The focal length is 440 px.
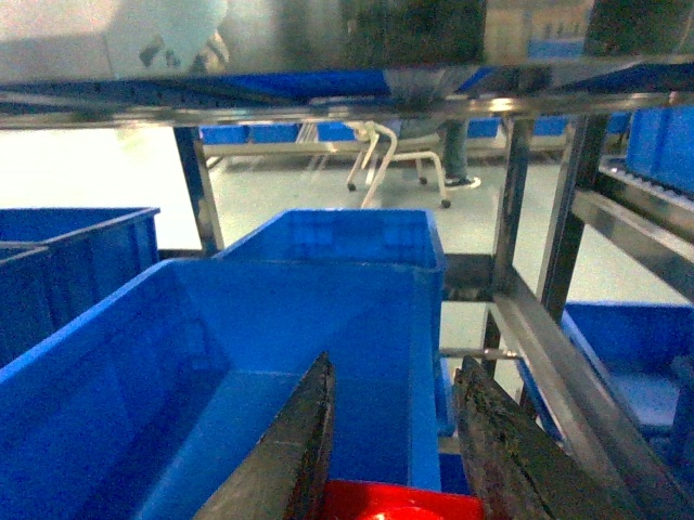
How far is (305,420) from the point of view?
2.97 inches

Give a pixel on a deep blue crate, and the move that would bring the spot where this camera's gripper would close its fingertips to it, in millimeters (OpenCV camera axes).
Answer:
(164, 369), offset (-237, 97, 423)

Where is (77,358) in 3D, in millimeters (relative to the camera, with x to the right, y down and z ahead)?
(-244, 78, 385)

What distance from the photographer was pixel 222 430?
0.491 metres

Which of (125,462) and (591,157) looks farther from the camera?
(591,157)

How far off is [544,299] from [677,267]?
429 mm

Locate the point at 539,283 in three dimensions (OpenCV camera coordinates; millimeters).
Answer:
(401, 27, 933)

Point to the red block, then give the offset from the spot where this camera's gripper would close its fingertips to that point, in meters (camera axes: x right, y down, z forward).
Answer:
(382,502), offset (-0.004, 0.017, -0.027)

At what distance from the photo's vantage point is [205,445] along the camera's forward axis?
1.545 feet

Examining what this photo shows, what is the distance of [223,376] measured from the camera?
1.891ft

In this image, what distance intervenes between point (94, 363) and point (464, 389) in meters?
0.416

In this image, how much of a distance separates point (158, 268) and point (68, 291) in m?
0.337

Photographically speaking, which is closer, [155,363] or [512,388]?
[155,363]

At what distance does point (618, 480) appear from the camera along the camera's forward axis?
1.425ft

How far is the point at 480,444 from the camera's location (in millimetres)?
83

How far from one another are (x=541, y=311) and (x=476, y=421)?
2.322 ft

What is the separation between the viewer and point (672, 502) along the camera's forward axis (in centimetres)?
37.1

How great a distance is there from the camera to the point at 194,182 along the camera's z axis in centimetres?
93.1

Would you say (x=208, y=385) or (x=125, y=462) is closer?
(x=125, y=462)
